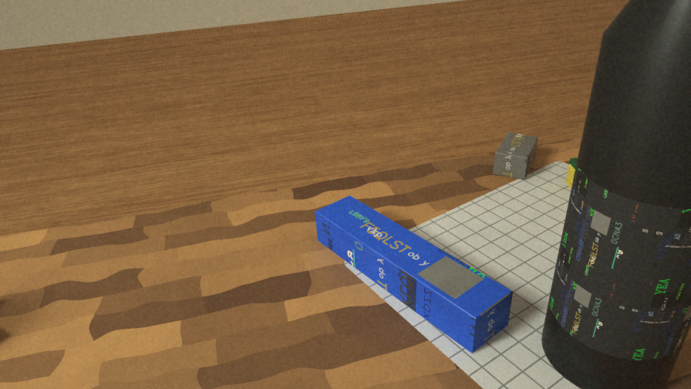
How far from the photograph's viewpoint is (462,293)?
397 millimetres

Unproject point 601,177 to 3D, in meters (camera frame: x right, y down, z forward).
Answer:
(0.146, -0.010, 0.293)

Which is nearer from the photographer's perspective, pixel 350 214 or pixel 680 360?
pixel 680 360

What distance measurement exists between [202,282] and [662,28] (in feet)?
1.324

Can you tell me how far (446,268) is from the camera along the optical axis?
16.67 inches

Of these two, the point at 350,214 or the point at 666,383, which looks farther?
the point at 350,214

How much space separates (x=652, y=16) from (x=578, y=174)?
0.325 feet

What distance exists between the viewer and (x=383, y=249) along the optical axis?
1.474ft

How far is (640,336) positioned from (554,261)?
16.4 cm

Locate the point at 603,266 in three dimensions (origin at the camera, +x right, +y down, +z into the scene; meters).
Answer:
(0.156, 0.044, 0.311)

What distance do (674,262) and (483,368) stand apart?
0.153m

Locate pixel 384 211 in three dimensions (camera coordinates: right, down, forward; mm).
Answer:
(43, 18, 570)

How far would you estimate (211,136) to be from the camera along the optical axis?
2.526 meters

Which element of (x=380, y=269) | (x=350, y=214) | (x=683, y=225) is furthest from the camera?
(x=350, y=214)

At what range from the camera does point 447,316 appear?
0.399 metres

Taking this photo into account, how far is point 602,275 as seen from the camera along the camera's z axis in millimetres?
313

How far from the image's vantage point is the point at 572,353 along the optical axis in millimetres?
355

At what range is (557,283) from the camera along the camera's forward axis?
0.357 m

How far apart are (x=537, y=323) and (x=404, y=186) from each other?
24.4 cm

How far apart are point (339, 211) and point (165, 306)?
0.181 m

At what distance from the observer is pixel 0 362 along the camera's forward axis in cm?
40.9

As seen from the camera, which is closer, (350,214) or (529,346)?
(529,346)

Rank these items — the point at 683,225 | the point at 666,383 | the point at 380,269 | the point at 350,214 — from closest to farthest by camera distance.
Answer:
the point at 683,225 → the point at 666,383 → the point at 380,269 → the point at 350,214
